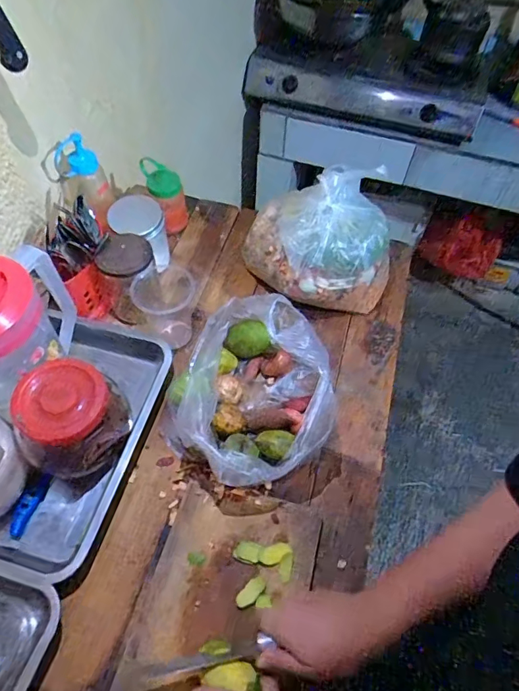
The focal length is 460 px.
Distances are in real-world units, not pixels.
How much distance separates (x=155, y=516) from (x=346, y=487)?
25.5cm

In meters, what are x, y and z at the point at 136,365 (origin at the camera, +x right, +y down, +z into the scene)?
(-0.191, 0.031, 0.715)

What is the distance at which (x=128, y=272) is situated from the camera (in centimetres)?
66.9

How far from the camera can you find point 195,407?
1.917 feet

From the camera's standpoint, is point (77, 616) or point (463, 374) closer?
point (77, 616)

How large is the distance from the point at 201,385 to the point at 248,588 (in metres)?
0.252

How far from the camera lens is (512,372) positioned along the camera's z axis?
1.649m

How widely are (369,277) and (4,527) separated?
2.004ft

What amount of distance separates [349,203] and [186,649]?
62.1 centimetres

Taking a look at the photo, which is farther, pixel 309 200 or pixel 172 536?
pixel 309 200

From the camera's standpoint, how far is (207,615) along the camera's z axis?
1.708 feet

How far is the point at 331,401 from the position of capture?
56.8 centimetres

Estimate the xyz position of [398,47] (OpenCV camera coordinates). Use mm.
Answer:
(400, -856, 1326)

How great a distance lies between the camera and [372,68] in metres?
1.487

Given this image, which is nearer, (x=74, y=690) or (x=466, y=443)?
(x=74, y=690)

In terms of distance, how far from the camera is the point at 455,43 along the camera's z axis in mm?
1322

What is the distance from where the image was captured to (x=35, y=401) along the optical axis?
0.517 metres

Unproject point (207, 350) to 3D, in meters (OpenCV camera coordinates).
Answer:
(-0.073, 0.007, 0.648)

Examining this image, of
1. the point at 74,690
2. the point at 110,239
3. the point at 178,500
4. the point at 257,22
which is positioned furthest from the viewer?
the point at 257,22

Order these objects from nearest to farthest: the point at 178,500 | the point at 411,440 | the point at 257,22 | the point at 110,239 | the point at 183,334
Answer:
the point at 178,500, the point at 110,239, the point at 183,334, the point at 257,22, the point at 411,440

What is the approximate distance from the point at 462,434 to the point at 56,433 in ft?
4.384

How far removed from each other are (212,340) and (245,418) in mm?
120

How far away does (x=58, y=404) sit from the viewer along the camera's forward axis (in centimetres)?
52.7
